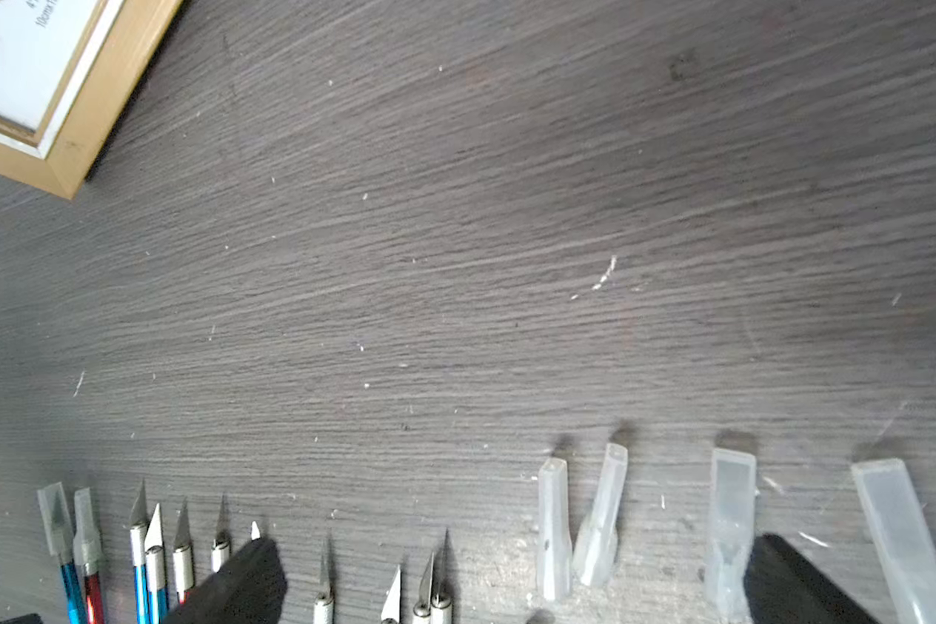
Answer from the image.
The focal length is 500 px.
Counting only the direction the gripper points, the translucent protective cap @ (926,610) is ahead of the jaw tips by 0.015 metres.
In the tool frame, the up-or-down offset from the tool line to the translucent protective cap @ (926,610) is 0.039 metres down.
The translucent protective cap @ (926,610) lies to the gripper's right.
